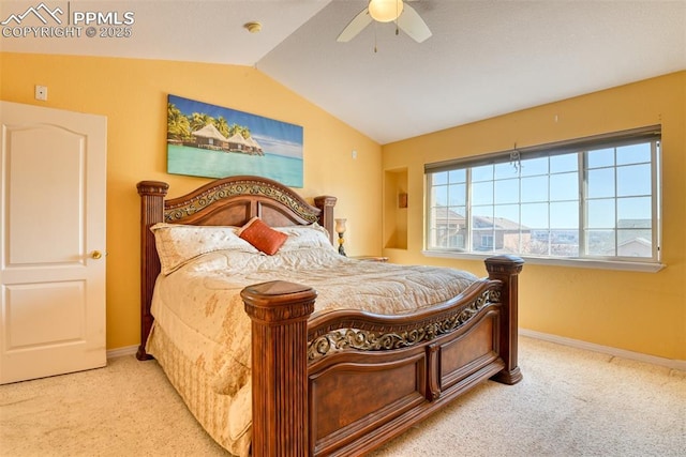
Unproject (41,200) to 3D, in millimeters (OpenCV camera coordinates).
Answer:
(-2226, -206, 2562)

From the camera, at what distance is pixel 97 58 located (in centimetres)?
293

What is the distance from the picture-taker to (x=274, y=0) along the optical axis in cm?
254

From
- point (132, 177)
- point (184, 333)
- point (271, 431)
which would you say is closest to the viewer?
point (271, 431)

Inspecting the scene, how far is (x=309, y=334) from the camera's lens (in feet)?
4.67

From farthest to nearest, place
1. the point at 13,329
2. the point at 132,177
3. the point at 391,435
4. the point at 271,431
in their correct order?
the point at 132,177
the point at 13,329
the point at 391,435
the point at 271,431

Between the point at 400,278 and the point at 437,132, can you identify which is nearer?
the point at 400,278

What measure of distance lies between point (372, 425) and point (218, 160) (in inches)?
114

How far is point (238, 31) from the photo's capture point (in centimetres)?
294

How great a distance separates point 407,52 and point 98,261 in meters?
3.15

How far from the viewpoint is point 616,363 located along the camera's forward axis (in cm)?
294

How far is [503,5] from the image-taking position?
2453 mm

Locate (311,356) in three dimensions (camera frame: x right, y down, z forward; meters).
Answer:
(-0.13, 0.54, 1.45)

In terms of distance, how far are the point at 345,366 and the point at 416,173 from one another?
366 centimetres

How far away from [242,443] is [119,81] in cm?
310

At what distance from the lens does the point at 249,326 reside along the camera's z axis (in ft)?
4.96

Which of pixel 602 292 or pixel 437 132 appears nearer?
pixel 602 292

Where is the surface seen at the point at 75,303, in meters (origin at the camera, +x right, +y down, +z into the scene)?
(-2.07, 0.58, 2.68)

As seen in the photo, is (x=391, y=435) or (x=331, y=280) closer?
(x=391, y=435)

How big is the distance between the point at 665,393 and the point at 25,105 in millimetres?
4944

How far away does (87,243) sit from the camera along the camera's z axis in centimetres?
272

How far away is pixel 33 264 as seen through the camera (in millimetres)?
2543

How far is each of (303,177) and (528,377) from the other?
3.08 meters
